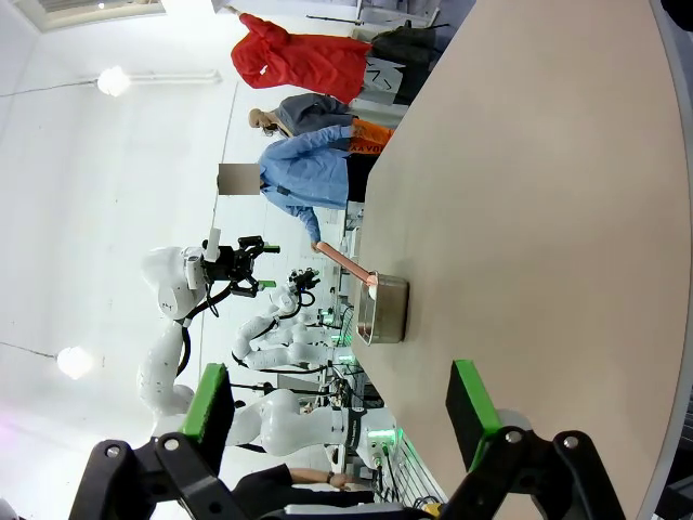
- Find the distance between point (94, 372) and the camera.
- 13.0 feet
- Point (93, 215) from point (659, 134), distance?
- 16.4 feet
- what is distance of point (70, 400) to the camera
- 12.4 feet
